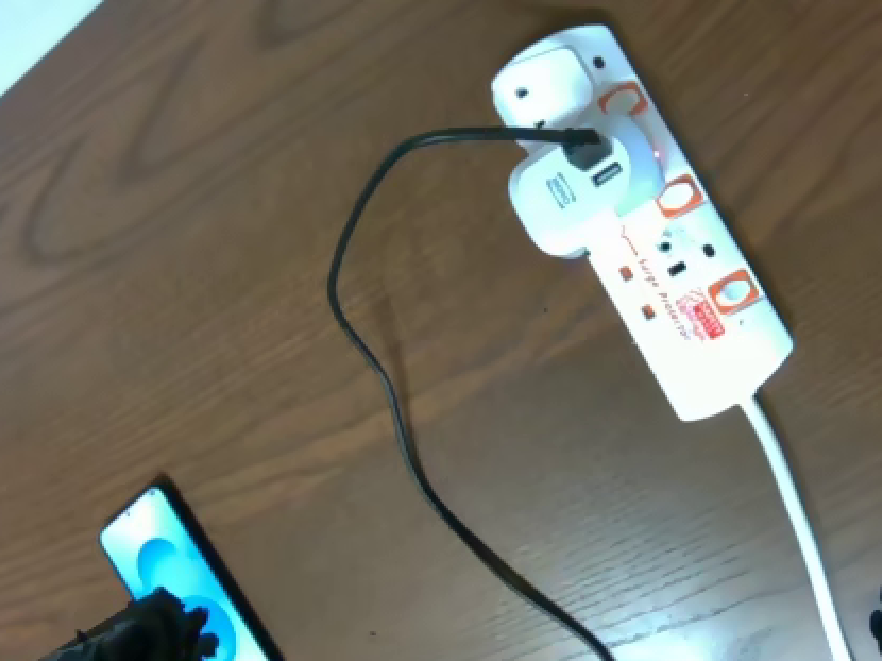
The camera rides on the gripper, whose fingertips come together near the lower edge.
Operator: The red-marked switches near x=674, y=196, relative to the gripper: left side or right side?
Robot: Going by the photo, right.
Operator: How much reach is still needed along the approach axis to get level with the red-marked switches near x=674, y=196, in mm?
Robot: Estimated 271 millimetres.
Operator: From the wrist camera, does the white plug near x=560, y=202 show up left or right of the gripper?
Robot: Right, judging by the image.
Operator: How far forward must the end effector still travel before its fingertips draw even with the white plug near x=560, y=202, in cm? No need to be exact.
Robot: 25 centimetres more.
